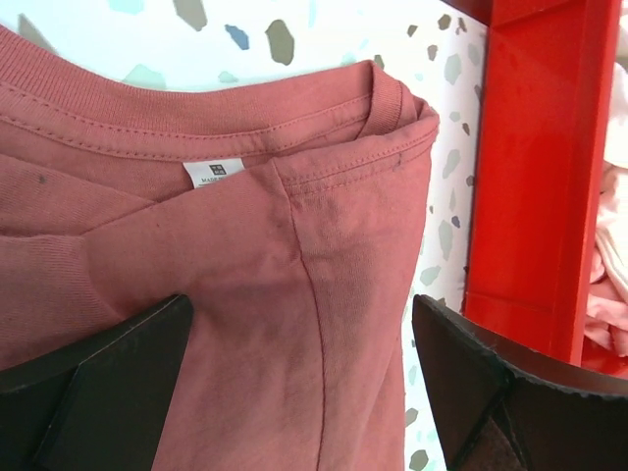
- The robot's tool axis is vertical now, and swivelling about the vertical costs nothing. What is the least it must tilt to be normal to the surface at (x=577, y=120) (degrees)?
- 85°
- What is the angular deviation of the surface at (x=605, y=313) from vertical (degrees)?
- 53°
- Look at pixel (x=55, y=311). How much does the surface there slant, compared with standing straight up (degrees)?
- 85°
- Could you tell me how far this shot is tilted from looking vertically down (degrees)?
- 36°
